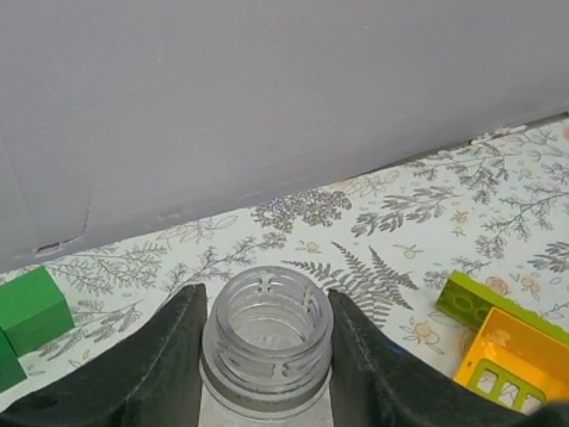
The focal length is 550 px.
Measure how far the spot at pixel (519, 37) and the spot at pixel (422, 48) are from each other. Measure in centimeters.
10.9 cm
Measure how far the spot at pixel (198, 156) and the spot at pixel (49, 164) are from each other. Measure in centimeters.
10.2 cm
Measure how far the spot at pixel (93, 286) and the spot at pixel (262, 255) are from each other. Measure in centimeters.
12.0 cm
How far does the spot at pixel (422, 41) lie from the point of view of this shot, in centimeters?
43.3 cm
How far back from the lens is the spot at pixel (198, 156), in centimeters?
40.1 cm
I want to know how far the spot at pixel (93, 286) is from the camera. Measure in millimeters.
370 mm
